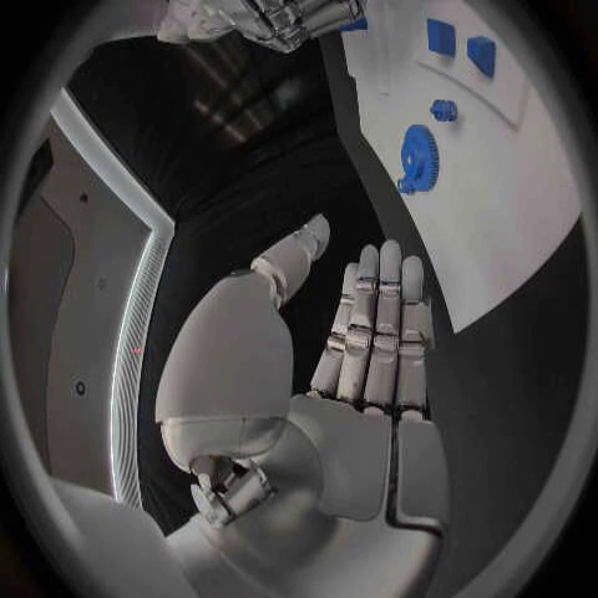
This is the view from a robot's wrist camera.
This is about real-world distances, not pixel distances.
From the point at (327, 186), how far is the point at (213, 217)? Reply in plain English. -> The point at (213, 217) lies at a distance from the point at (327, 186) of about 0.851 meters.
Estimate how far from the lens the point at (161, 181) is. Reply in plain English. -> From the viewpoint of this photo, the point at (161, 181) is 1.066 meters away.
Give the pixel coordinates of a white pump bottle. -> No white pump bottle in view, so I can't say.
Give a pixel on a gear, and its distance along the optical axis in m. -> (417, 155), 0.127 meters
